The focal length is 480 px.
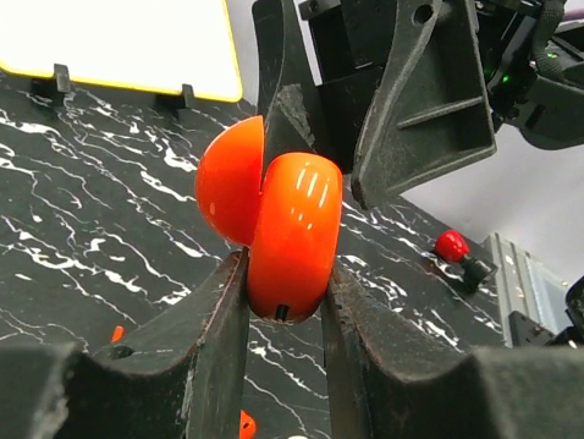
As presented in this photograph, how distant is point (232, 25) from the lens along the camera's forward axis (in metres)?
0.715

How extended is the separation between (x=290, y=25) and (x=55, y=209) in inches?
10.04

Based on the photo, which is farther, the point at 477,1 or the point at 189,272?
the point at 189,272

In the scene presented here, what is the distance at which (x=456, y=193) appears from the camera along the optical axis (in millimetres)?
745

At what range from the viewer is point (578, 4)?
1.914 feet

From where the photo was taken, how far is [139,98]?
571mm

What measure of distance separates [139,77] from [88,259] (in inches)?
10.31

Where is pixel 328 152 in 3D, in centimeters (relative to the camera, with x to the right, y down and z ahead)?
(1.8, -3.4, 24.5)

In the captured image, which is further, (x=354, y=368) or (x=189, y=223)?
(x=189, y=223)

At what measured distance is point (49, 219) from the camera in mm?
371

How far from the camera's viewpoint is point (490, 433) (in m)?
0.030

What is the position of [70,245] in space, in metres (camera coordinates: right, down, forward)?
(-0.168, 0.019, 0.361)

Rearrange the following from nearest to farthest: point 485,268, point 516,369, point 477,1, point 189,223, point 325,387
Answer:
point 516,369 → point 477,1 → point 325,387 → point 189,223 → point 485,268

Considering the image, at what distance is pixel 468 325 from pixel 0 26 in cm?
56.9

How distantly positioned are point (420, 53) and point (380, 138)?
4.4cm

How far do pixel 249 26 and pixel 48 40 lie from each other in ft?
1.048

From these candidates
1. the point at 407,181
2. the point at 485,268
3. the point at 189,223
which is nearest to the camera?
the point at 407,181

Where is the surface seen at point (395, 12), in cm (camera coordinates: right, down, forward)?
(4.8, -9.6, 21.9)

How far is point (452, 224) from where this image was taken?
0.768m

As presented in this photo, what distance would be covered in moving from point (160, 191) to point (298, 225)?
37.5 centimetres

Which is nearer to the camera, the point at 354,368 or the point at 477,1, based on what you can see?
the point at 354,368

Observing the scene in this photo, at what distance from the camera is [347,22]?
23.4cm

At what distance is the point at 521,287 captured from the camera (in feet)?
2.212
